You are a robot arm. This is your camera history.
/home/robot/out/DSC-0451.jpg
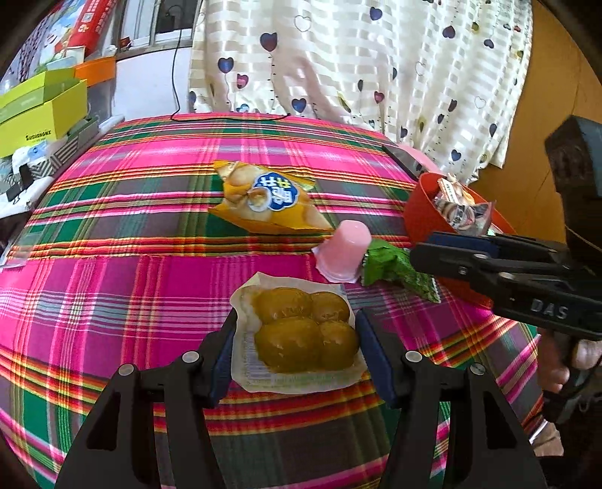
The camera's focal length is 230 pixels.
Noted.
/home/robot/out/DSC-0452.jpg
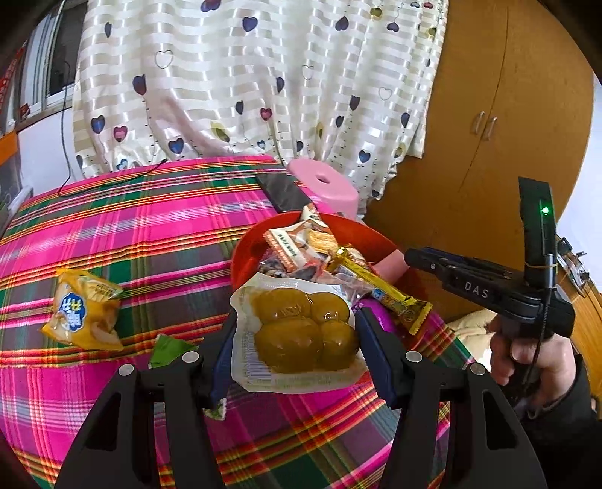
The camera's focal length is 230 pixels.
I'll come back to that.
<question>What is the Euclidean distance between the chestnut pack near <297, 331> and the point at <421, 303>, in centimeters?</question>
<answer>17.1cm</answer>
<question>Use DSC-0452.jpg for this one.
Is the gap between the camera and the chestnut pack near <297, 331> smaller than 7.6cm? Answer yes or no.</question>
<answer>no</answer>
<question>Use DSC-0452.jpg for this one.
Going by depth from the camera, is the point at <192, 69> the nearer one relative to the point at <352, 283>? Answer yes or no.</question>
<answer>no</answer>
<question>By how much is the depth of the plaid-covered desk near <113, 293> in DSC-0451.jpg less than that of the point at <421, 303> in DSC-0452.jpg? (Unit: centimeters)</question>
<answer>7.7cm</answer>
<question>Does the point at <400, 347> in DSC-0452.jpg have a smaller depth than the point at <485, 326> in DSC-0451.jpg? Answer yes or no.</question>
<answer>yes</answer>
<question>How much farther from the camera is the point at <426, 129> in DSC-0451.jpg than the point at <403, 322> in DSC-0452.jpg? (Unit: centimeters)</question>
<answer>47.1cm</answer>
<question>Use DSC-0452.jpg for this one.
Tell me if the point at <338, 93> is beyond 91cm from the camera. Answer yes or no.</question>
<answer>no</answer>
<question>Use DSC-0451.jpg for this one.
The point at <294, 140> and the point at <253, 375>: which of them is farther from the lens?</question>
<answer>the point at <294, 140></answer>
